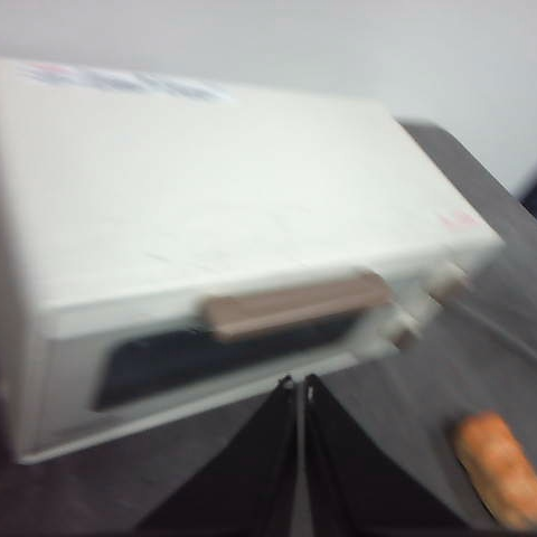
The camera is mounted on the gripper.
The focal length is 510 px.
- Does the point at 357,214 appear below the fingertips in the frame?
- no
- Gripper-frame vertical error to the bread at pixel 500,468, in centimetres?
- down: 28.0 centimetres
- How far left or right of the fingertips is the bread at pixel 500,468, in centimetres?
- right: 19.0 centimetres
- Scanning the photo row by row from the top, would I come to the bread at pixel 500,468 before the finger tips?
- no
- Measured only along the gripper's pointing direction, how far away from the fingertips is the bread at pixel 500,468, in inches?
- 11.3 inches
